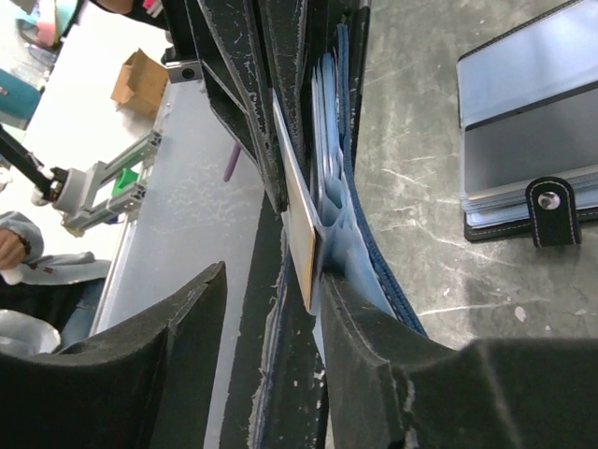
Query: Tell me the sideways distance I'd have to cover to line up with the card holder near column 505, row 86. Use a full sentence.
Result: Compared with the fingertips, the card holder near column 505, row 86 sits off to the side by 0.154 metres right.
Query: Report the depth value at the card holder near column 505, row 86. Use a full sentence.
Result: The distance between the lens and the card holder near column 505, row 86 is 0.273 metres.
